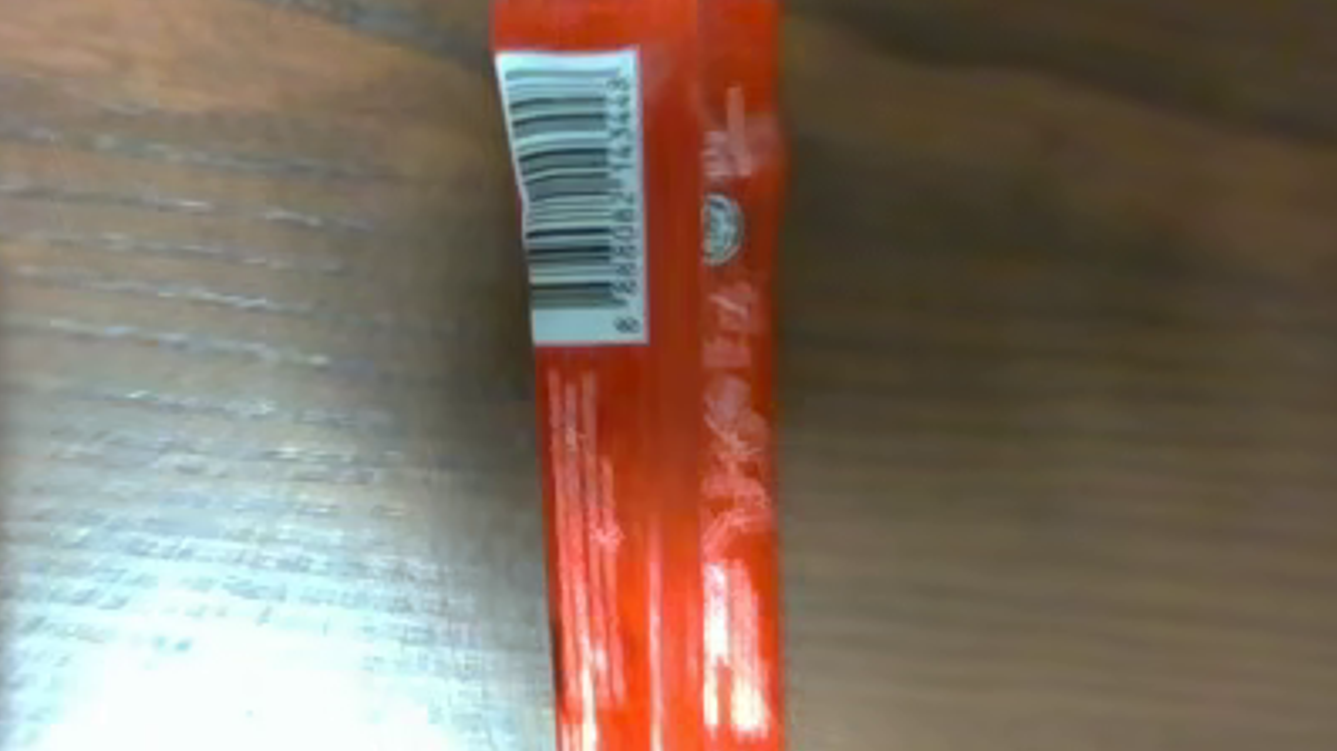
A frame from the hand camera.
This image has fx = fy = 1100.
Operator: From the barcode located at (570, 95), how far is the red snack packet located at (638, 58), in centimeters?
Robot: 0.9 cm.
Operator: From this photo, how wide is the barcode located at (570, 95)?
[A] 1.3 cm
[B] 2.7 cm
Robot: [A] 1.3 cm
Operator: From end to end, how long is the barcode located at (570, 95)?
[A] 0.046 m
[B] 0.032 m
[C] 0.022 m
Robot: [B] 0.032 m
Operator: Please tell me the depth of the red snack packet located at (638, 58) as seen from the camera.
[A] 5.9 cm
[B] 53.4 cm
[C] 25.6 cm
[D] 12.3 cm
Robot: [D] 12.3 cm
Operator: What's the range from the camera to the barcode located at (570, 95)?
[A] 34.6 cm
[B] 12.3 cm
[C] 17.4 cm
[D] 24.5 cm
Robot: [B] 12.3 cm
